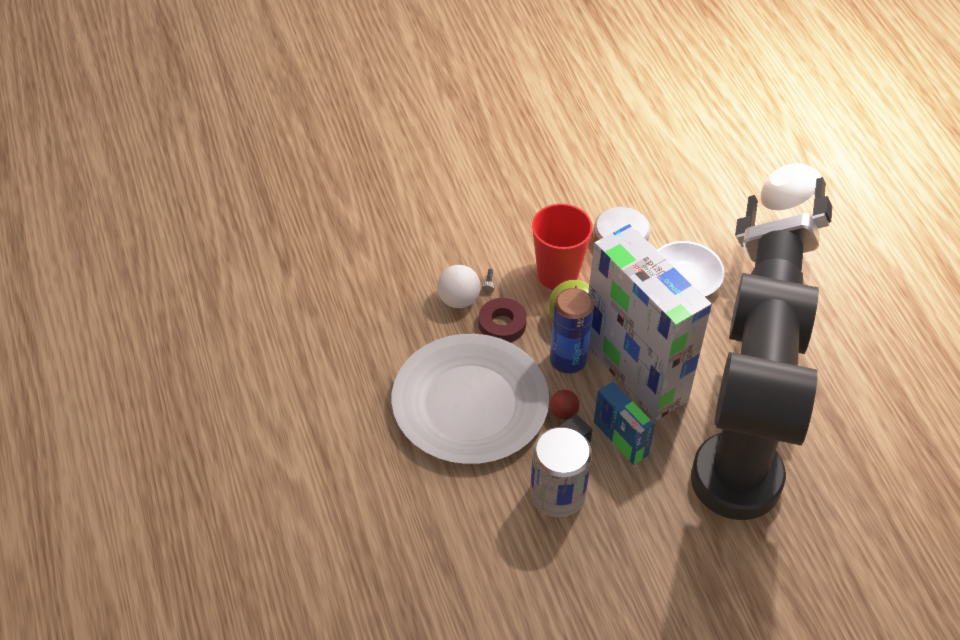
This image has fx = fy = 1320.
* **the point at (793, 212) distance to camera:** 207 cm
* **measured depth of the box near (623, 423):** 174 cm
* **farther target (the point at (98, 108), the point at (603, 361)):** the point at (98, 108)
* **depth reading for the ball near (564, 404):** 179 cm
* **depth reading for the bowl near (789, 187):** 192 cm
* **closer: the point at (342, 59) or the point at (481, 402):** the point at (481, 402)
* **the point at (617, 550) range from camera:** 170 cm
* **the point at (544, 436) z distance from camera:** 167 cm
